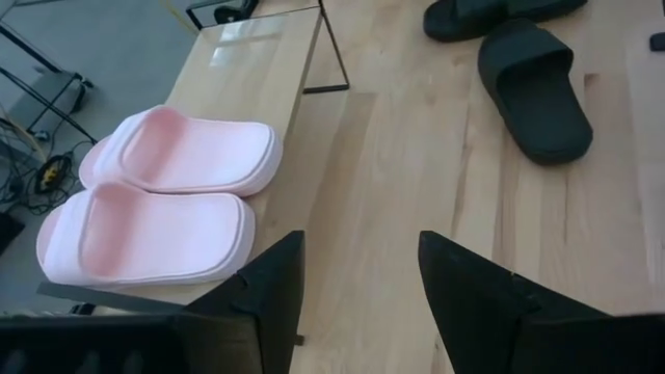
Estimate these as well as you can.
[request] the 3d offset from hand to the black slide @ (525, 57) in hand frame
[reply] right 22.9 cm, up 6.9 cm, forward 35.7 cm
